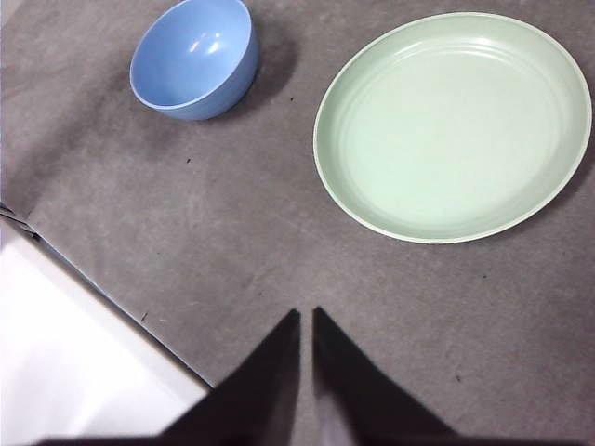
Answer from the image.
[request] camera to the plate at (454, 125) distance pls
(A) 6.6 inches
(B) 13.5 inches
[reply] B
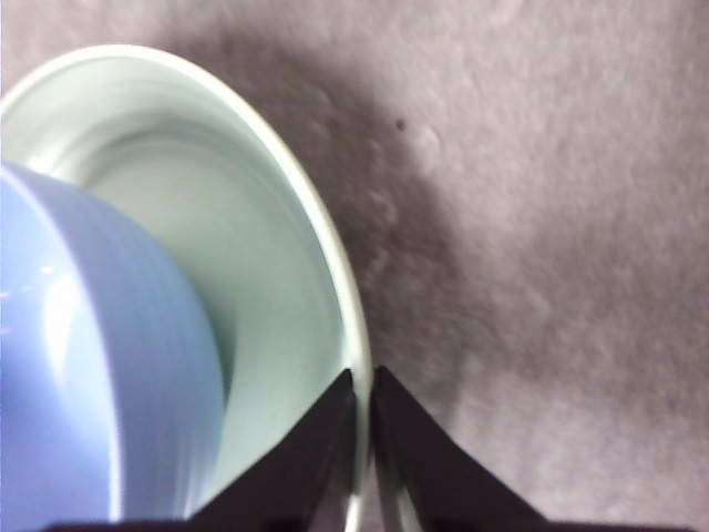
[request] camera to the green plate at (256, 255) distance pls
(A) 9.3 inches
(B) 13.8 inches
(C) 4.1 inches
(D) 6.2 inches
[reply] D
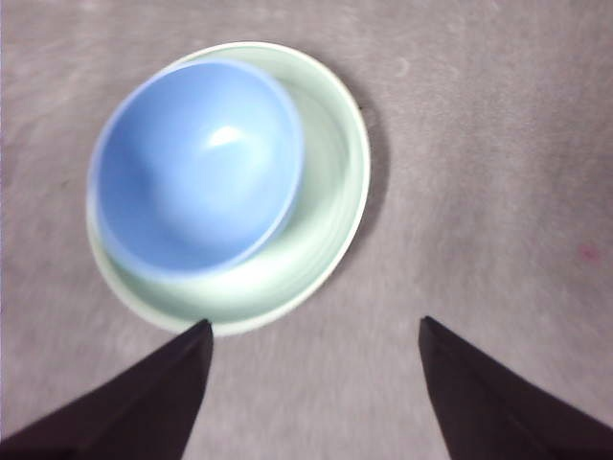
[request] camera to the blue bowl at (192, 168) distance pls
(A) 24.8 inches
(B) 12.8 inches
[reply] B
